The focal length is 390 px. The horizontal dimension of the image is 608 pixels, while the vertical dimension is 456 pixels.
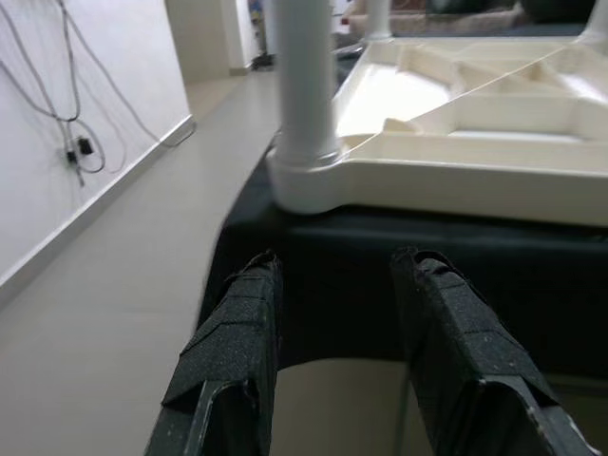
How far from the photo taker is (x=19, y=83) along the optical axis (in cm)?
120.8

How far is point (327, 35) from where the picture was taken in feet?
0.664

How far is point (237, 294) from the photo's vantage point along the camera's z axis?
0.256ft

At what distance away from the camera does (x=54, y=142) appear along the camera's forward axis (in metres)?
1.342

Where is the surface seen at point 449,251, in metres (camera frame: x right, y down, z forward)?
(0.081, 0.015, 0.215)

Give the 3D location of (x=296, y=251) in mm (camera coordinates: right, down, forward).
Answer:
(-5, 16, 232)

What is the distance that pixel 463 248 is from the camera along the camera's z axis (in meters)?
0.215

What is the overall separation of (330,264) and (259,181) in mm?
92

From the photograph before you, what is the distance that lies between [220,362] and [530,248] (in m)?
0.202

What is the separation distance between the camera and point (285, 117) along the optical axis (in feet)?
0.738

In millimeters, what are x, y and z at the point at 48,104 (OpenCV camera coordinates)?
(-882, -413, 1314)

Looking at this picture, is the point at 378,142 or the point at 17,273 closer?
the point at 378,142

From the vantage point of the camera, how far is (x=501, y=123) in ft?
1.090

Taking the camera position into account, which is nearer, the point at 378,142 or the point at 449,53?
the point at 378,142

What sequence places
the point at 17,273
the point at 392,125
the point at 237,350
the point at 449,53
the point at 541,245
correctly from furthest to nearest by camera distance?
the point at 17,273, the point at 449,53, the point at 392,125, the point at 541,245, the point at 237,350

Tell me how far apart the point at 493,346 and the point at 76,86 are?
5.628 feet

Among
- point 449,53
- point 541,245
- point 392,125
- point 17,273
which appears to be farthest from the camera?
point 17,273

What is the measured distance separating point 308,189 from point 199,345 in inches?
6.95

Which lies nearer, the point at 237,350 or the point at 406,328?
the point at 237,350

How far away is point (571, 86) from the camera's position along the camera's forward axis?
0.346 metres

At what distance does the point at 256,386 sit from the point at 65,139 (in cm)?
161.8

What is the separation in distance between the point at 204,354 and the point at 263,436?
1.7cm

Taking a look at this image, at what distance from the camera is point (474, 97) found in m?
0.326
